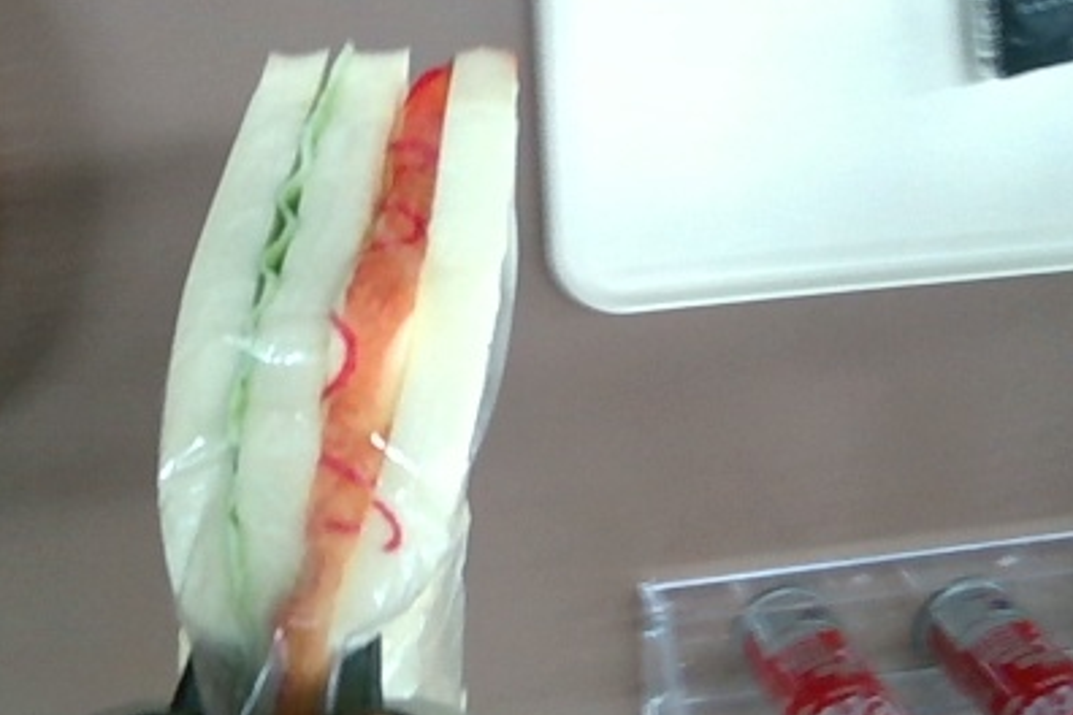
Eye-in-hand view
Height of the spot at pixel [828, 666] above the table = 0.047 meters
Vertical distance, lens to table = 0.461 meters
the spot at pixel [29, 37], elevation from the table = 0.000 meters
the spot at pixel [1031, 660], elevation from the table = 0.063 meters
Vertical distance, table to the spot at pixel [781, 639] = 0.017 meters
